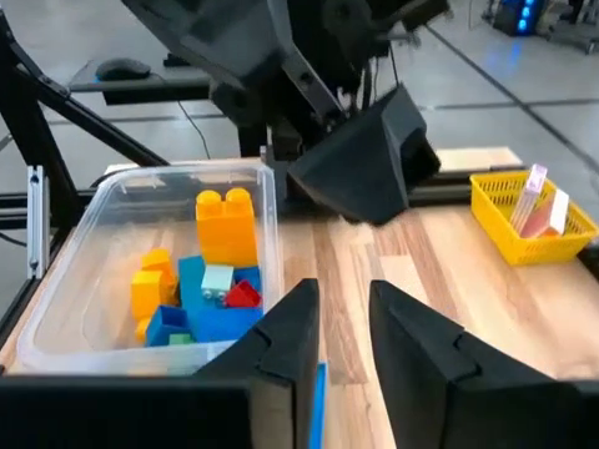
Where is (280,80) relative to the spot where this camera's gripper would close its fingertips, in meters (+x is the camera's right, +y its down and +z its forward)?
(-0.021, -0.079, 0.061)

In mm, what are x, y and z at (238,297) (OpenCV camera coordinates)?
(-62, 75, 418)

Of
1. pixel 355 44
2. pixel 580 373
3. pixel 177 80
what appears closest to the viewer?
pixel 355 44

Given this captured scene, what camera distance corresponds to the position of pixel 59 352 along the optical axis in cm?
31.6

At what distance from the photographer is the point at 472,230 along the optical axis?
597 mm

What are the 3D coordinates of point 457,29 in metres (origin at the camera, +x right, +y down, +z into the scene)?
(1.877, -2.320, 4.764)

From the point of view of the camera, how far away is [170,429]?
0.036 metres

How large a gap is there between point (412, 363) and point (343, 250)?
1.640 ft

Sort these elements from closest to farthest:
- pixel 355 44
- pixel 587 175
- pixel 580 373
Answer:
pixel 355 44 → pixel 580 373 → pixel 587 175

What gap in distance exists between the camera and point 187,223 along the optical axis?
2.049ft

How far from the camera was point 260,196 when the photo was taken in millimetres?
471

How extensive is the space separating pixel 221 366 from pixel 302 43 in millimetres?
142

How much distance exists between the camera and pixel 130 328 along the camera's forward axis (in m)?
0.473

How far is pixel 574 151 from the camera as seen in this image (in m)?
2.500

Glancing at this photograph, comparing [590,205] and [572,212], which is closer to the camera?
[572,212]

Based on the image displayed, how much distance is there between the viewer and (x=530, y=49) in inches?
160.86

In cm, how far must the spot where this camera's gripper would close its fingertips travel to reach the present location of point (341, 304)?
39.5

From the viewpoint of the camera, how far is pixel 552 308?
47.9 centimetres

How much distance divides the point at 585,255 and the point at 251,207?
1.461 feet

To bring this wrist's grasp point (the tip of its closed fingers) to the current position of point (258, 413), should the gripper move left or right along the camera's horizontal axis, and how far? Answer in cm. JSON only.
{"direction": "left", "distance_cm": 1.6}

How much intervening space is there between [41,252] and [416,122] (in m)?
0.550

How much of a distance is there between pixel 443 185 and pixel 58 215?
0.603m

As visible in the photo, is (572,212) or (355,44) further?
(572,212)

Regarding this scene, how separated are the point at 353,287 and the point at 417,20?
0.376 metres

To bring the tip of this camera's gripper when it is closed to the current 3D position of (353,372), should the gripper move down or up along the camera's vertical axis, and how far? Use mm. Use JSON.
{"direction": "down", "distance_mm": 136}

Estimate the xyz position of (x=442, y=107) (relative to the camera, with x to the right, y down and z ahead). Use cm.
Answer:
(108.9, -88.8, 306.5)

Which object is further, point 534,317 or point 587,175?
point 587,175
